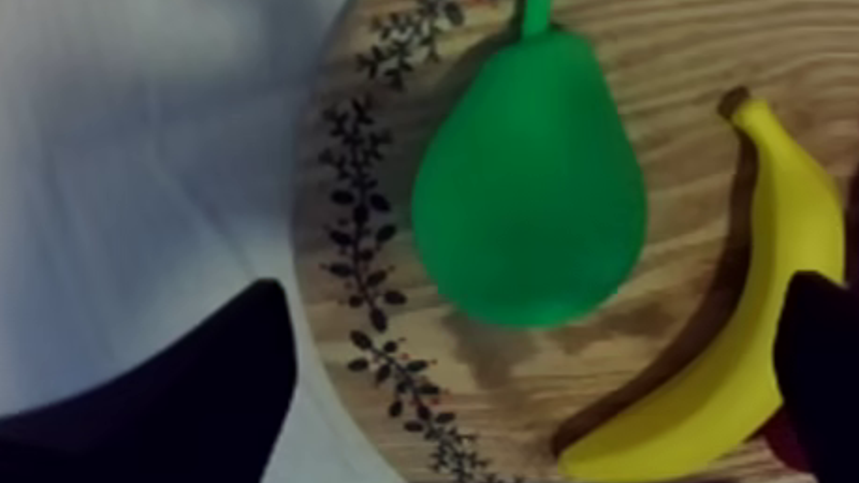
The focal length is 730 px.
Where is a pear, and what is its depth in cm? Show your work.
Pixel: (530, 184)
Endpoints: (466, 311), (605, 84)
Size in the image = √((605 − 466)² + (311 − 84)²) = 266 px
Real size ≈ 7.9 cm
Distance = focal length × real size / size in the image = 730 × 7.9 / 266 = 21.7 cm
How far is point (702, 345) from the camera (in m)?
0.278
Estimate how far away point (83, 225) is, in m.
0.235
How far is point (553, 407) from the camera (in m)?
0.277
